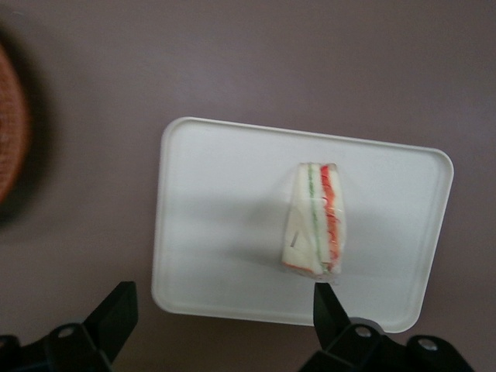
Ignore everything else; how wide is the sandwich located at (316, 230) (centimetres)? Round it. 7 cm
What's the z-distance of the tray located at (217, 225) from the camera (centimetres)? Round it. 40 cm
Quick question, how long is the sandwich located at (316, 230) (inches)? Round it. 6 in
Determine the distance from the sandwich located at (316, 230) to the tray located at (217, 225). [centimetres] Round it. 13 cm
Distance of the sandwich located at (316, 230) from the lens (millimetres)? 390 mm
